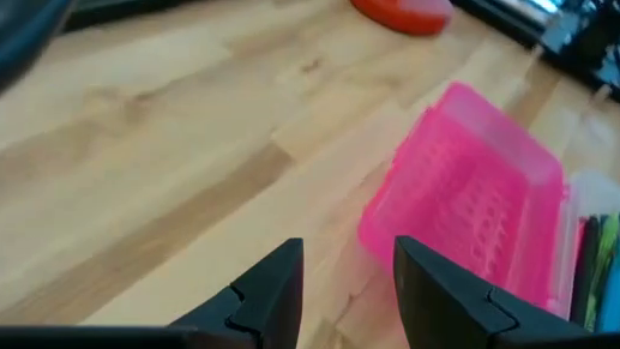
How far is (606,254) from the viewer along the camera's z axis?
0.314m

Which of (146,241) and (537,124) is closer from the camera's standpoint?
(146,241)

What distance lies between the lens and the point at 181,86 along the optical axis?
33.5cm

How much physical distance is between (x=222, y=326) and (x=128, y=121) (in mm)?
273

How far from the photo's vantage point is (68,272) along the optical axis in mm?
212

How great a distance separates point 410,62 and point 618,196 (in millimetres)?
267

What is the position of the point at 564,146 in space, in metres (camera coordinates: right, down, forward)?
(0.291, -0.032, 0.439)

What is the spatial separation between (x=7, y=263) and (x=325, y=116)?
254mm

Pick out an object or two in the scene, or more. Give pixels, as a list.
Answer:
- lid (469, 203)

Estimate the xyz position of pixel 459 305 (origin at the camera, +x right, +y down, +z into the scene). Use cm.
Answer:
(2.6, 2.3, 6.7)

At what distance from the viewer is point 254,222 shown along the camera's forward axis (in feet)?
0.868

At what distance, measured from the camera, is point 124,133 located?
28.5 centimetres

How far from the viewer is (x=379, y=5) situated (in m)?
0.505

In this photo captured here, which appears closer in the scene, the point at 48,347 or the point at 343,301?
the point at 48,347

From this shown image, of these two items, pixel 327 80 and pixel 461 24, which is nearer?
pixel 327 80

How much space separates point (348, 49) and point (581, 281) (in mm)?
322

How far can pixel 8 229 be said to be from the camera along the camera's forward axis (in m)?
0.219

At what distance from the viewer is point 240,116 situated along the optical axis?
32.9 centimetres
